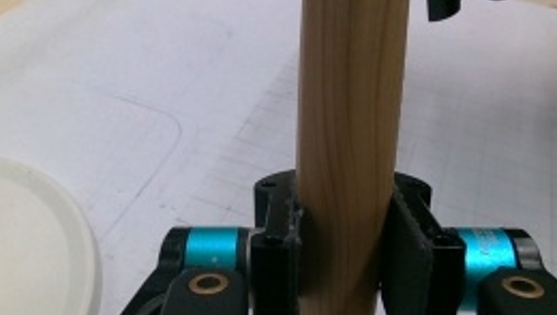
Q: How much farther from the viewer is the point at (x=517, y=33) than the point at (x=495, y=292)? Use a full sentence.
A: The additional distance from the camera to the point at (x=517, y=33), beyond the point at (x=495, y=292), is 38.6 centimetres.
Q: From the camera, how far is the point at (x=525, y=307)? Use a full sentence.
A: The scene depth at the point at (x=525, y=307) is 6.4 centimetres.
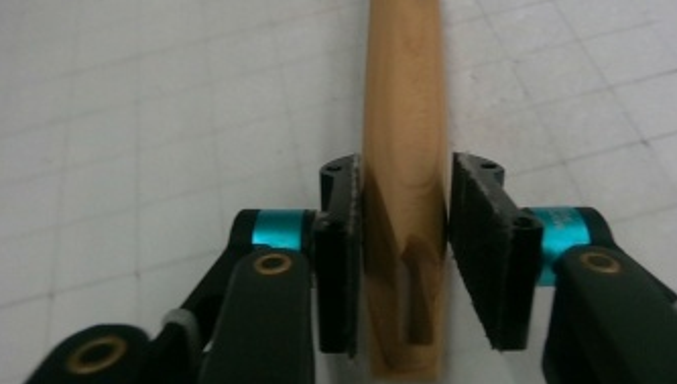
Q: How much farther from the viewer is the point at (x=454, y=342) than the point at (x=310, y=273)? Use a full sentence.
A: The additional distance from the camera to the point at (x=454, y=342), beyond the point at (x=310, y=273), is 3.7 centimetres.
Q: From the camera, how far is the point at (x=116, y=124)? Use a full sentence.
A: The scene depth at the point at (x=116, y=124) is 14.5 centimetres.
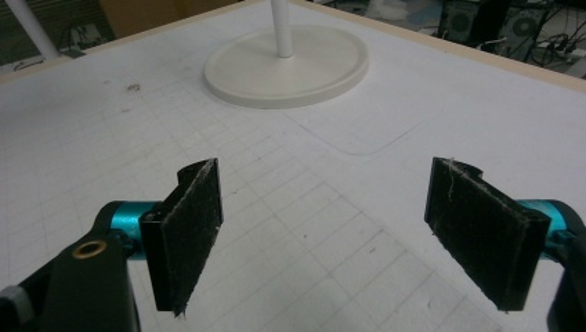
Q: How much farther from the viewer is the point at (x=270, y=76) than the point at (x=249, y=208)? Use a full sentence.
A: The additional distance from the camera to the point at (x=270, y=76), beyond the point at (x=249, y=208), is 12.3 centimetres.
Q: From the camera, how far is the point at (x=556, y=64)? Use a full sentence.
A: The scene depth at the point at (x=556, y=64) is 148.3 centimetres.
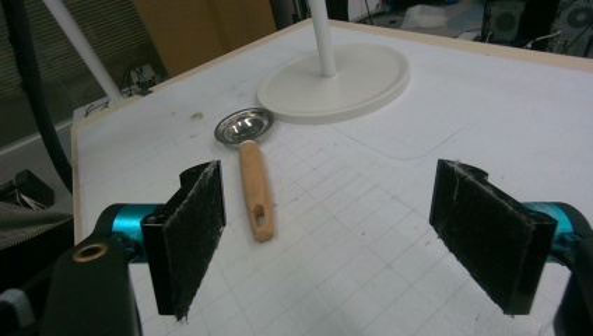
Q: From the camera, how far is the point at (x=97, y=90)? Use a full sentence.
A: The scene depth at the point at (x=97, y=90) is 214.5 centimetres.
